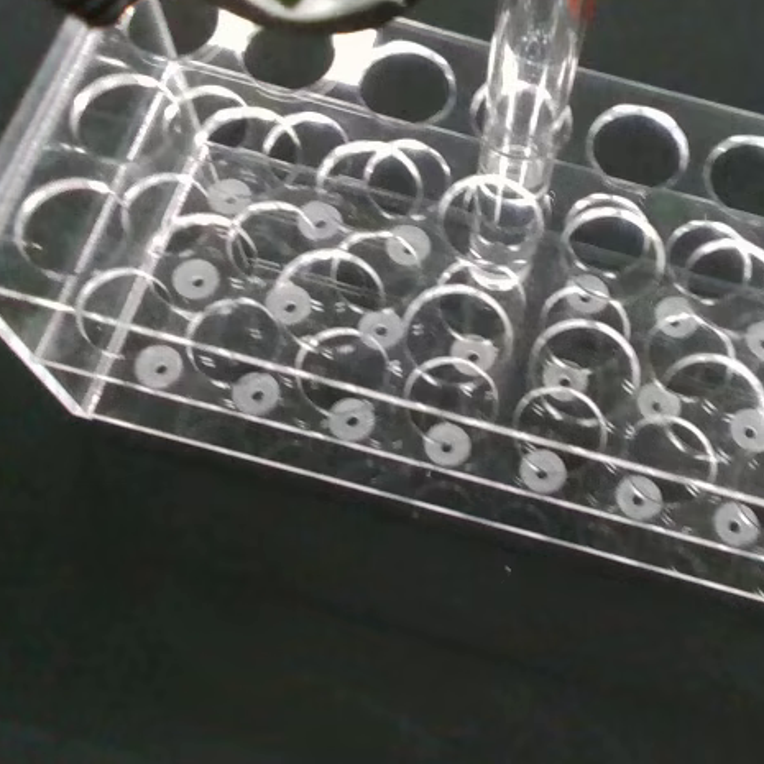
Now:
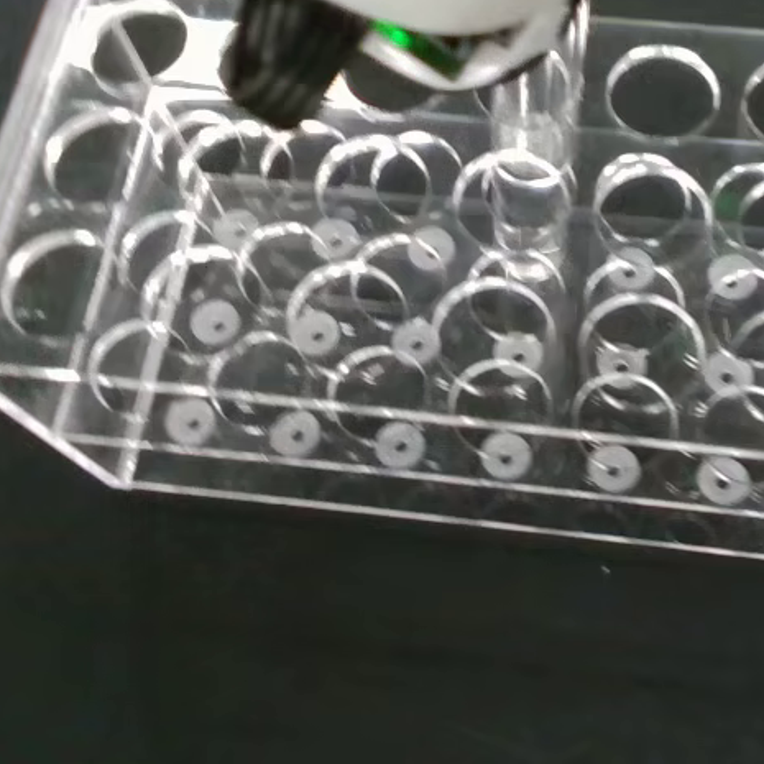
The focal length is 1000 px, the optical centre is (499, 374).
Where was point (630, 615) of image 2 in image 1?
[534, 605]
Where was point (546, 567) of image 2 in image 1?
[466, 551]
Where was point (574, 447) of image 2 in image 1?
[511, 446]
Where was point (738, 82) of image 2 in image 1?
[705, 150]
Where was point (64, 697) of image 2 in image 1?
[2, 602]
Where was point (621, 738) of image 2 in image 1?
[508, 713]
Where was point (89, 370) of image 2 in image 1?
[76, 305]
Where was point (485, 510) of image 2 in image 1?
[419, 490]
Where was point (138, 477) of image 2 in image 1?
[101, 410]
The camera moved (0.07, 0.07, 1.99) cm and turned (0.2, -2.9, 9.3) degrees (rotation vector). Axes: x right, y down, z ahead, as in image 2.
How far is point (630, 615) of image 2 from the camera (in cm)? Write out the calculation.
Match in image 1: (534, 605)
Lens distortion: small
Corrected for the turn = (534, 605) rotated by (-0.2, 2.9, -9.3) degrees = (622, 597)
Shift in y = 597 - 615 = -18 px
Pixels from centre = 597 - 374 = 223 px
Depth = (focal length * move down - pixels from centre * move ahead) / shift = (1000 * 0.07 - 223 * 1.99) / (-18) = (70 - 443.77) / (-18) = -373.77 / (-18) = 20.8 cm
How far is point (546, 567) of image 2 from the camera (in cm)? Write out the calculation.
Match in image 1: (466, 551)
Lens distortion: small
Corrected for the turn = (466, 551) rotated by (-0.2, 2.9, -9.3) degrees = (546, 554)
Shift in y = 554 - 567 = -13 px
Pixels from centre = 554 - 374 = 180 px
Depth = (focal length * move down - pixels from centre * move ahead) / shift = (1000 * 0.07 - 180 * 1.99) / (-13) = (70 - 358.2) / (-13) = -288.2 / (-13) = 22.2 cm
